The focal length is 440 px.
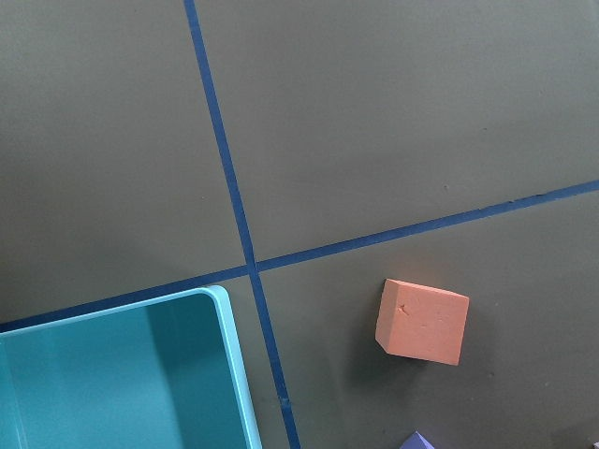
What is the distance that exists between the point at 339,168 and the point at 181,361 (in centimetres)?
24.3

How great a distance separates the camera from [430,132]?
0.435 m

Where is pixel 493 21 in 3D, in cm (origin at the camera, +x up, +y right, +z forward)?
(20.9, 19.6, 44.0)

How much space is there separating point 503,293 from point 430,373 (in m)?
0.108

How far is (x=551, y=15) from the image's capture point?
44.2 cm

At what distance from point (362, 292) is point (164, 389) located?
21.4 cm

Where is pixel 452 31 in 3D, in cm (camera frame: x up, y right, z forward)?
(19.7, 15.4, 43.8)

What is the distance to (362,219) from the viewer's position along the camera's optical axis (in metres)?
0.431

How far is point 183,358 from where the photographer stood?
0.420 m

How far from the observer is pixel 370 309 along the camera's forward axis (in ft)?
1.411

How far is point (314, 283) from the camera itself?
42.9cm

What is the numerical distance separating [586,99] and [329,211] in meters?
0.286

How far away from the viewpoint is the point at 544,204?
43.7cm

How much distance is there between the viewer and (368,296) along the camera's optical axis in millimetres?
430

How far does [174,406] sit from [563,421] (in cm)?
38.6

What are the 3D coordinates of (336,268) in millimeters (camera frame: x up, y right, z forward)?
(-41, 36, 430)

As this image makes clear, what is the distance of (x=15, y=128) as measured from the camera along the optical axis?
423mm

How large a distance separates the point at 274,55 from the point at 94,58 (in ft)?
0.581
